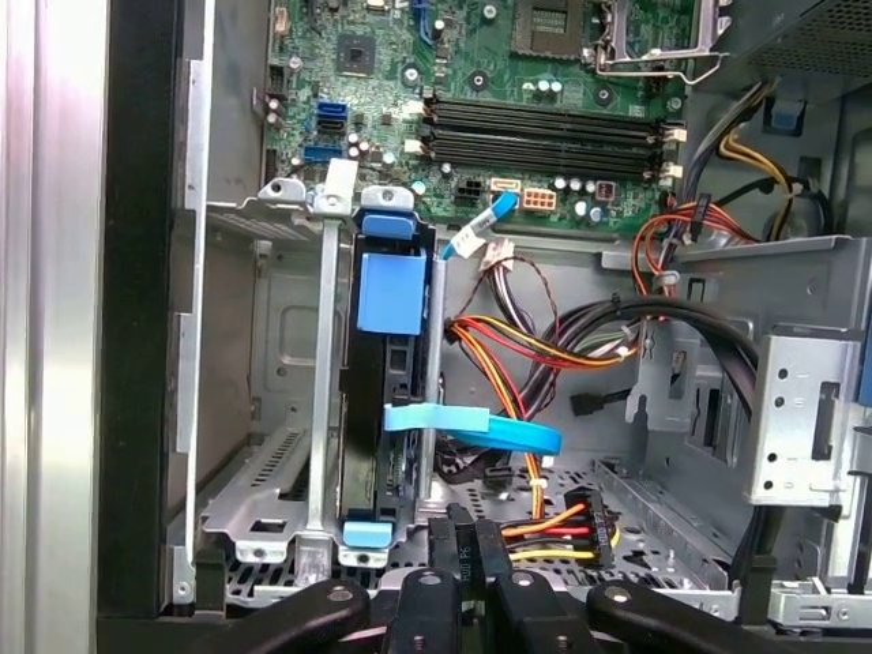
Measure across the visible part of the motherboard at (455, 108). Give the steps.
Real size ≈ 23.7 cm
Endpoints: (265, 97), (681, 123)
Size in the image = √((681 - 265)² + (123 - 97)²) = 417 px
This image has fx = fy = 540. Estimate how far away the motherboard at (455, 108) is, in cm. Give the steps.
Depth = focal length × real size / size in the image = 540 × 23.7 / 417 = 30.7 cm
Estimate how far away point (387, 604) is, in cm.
10.9
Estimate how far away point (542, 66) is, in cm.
31.4
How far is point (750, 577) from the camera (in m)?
0.185
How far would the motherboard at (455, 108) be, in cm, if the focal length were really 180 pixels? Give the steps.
Depth = focal length × real size / size in the image = 180 × 23.7 / 417 = 10.2 cm
